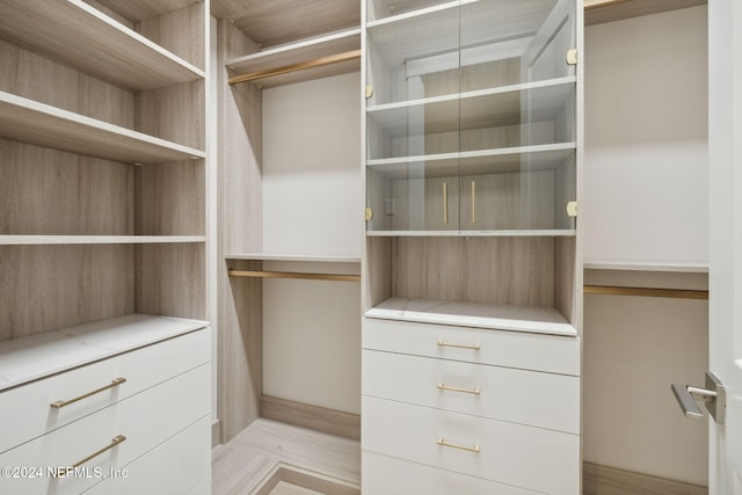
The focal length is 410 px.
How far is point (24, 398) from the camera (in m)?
0.910
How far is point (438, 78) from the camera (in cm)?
139.6
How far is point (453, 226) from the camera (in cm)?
137.4
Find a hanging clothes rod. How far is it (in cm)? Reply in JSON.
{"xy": [296, 66], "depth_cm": 164.1}
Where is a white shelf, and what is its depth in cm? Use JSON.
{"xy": [474, 315], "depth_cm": 136.0}
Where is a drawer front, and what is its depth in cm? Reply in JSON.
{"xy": [475, 388], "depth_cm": 126.1}
